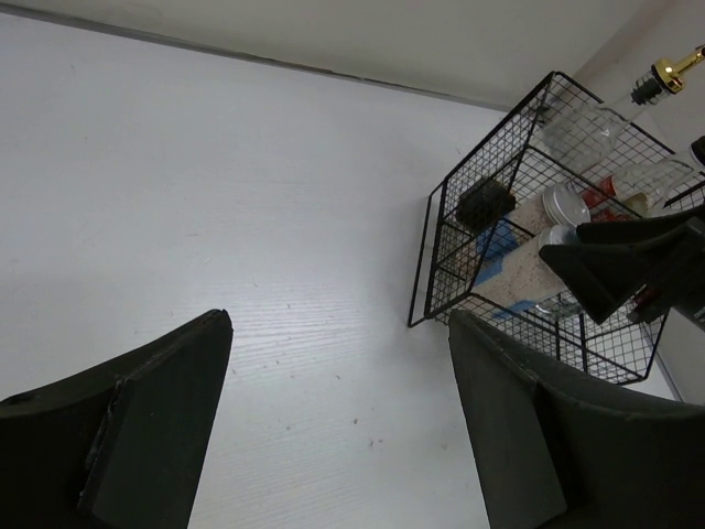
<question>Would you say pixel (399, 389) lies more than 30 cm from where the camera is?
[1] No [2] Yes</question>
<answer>2</answer>
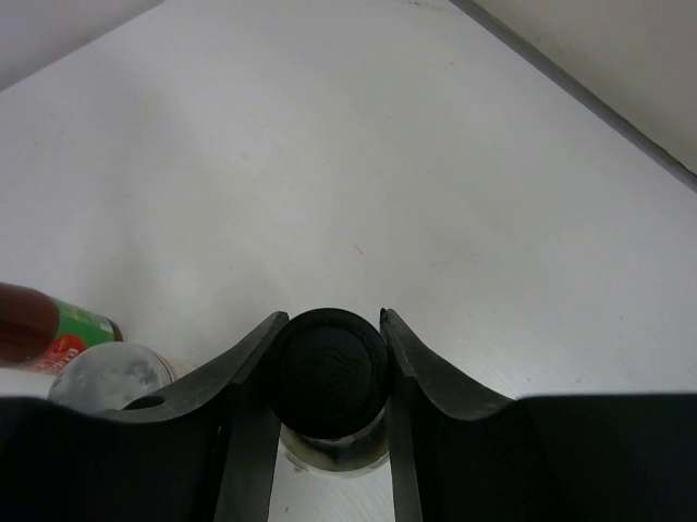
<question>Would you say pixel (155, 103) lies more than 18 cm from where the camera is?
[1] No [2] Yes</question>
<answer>2</answer>
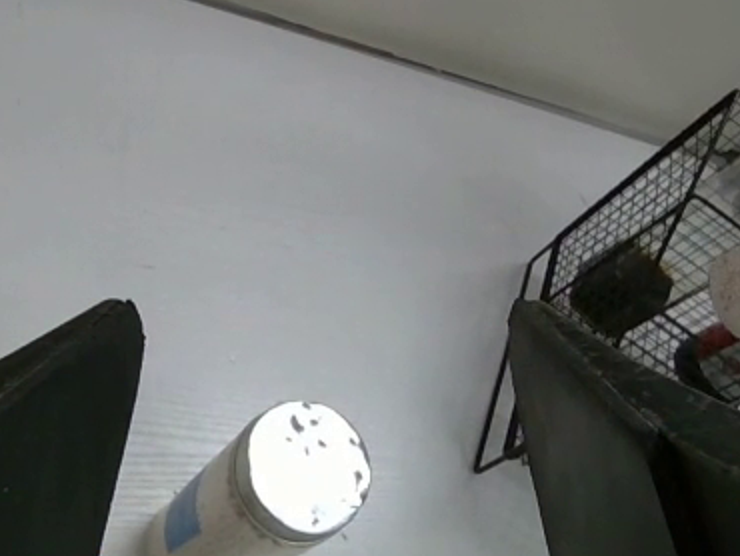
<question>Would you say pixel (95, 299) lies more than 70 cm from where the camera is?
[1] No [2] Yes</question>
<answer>1</answer>
